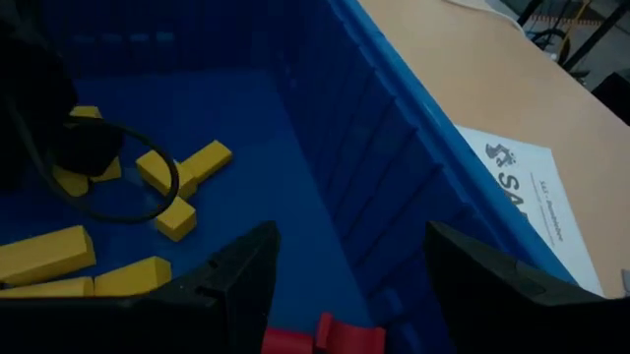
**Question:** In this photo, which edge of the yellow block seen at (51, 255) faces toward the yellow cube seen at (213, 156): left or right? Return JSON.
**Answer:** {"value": "right"}

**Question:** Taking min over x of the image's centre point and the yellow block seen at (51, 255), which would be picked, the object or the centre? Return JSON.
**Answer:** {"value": "the object"}

